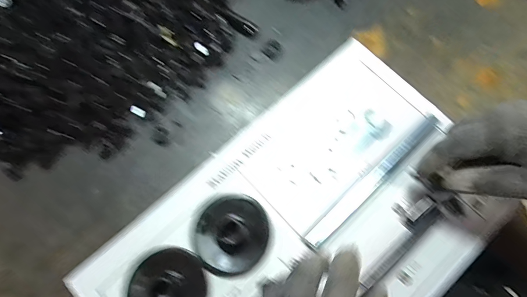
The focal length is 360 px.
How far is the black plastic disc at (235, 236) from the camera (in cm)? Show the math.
Edge pixels: (229, 194), (229, 277)
Actual size ≈ 7.5 cm
Apparent size = 277 − 194 = 83 px
Depth = focal length × actual size ÷ apparent size = 360 × 7.5 ÷ 83 = 32.5 cm
